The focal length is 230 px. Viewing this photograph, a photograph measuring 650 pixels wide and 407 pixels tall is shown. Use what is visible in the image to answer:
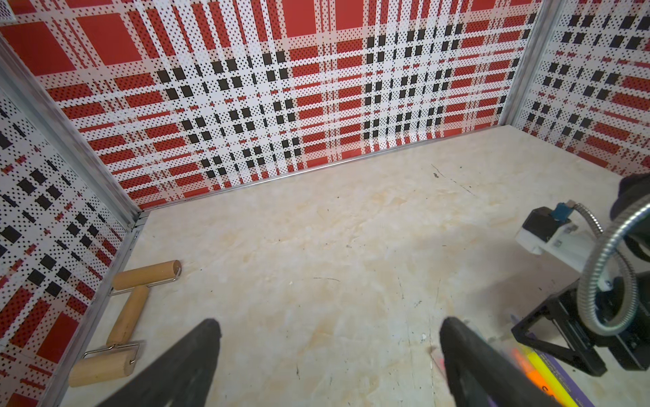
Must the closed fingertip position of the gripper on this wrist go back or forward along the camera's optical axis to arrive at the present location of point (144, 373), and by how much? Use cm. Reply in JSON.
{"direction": "back", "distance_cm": 3.1}

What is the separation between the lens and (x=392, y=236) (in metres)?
0.454

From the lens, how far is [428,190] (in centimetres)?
54.9

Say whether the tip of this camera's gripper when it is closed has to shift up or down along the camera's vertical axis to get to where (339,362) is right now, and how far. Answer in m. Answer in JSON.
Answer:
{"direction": "down", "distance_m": 0.151}

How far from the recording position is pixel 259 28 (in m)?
0.480

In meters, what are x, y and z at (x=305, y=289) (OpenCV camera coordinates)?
(-0.040, 0.140, 0.388)

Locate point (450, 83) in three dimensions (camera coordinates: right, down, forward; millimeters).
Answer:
(364, -329, 684)

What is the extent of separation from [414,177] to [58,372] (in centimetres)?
75.8

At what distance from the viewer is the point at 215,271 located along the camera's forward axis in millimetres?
430

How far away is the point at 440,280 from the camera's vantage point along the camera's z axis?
378 millimetres

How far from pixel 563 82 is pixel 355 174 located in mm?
633

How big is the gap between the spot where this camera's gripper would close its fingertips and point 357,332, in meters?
0.271

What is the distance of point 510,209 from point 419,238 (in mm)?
217

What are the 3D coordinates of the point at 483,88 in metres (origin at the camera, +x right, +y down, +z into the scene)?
(0.488, -0.333, 0.717)

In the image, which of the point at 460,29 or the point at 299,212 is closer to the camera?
the point at 299,212

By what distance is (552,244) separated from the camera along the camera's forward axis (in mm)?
257

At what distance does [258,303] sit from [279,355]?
0.086m

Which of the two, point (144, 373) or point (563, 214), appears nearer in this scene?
point (144, 373)

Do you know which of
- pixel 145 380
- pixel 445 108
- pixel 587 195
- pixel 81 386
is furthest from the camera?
pixel 445 108

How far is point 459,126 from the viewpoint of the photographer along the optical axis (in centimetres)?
77.4

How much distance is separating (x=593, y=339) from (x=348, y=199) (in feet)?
1.349

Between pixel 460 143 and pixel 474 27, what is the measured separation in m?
0.284

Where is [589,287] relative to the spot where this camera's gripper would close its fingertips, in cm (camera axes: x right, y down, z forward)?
(23.0, 2.1, 10.6)

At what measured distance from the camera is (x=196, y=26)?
1.468ft

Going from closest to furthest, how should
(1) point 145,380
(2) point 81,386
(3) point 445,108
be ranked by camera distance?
(1) point 145,380
(2) point 81,386
(3) point 445,108

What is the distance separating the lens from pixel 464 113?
0.755m

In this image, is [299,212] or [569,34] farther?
[569,34]
